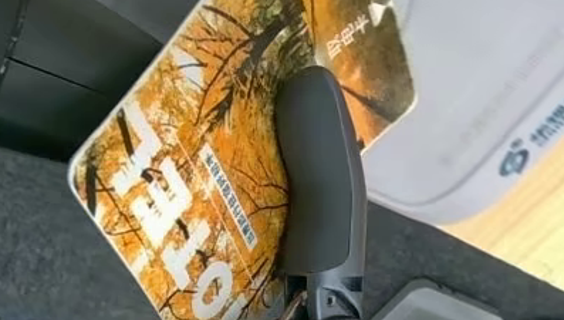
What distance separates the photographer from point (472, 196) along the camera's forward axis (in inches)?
6.97

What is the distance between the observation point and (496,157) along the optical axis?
0.554ft

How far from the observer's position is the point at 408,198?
0.174 metres

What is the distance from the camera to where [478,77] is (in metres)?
0.154

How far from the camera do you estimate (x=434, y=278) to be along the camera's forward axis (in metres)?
1.512

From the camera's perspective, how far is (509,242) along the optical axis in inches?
9.05

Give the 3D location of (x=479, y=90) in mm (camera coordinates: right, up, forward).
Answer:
(49, 17, 155)

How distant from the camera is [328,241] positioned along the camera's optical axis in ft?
0.406

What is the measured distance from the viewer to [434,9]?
0.468 ft

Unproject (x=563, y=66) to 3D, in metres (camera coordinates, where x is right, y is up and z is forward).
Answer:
(0.070, 0.023, 0.154)

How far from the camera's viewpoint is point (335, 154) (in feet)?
0.412

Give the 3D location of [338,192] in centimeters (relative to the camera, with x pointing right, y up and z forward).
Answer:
(1.2, -0.7, 12.5)
